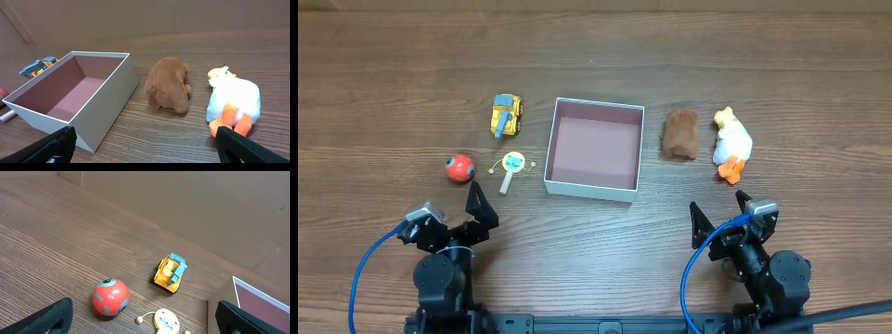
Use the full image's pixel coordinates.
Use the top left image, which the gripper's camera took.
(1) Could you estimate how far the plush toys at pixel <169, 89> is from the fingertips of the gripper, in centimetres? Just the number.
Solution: 16.8
